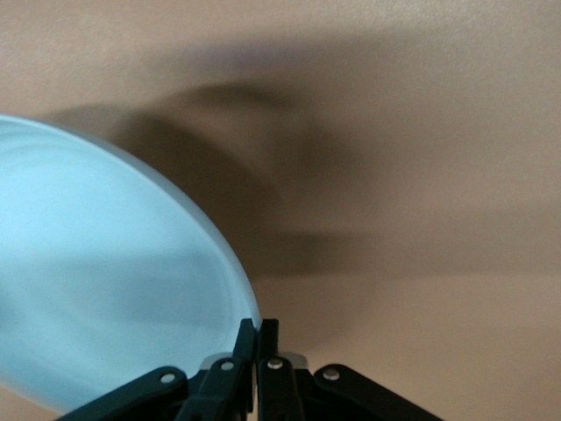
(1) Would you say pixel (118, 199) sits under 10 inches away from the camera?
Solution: Yes
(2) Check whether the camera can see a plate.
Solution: Yes
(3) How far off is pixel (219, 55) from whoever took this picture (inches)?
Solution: 6.6 inches
